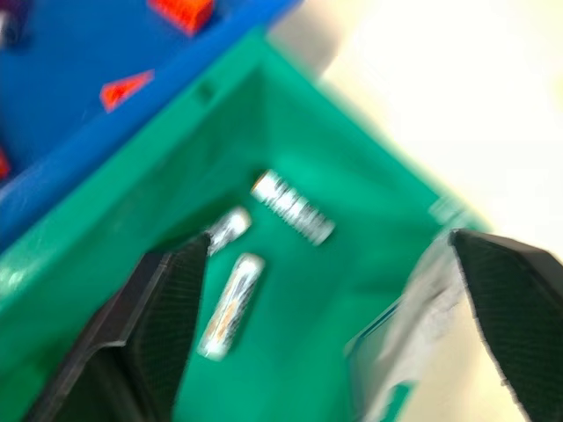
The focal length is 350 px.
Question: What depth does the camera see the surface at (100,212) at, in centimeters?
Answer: 9.9 cm

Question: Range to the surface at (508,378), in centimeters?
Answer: 7.5 cm

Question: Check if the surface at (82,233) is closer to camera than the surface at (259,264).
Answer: yes

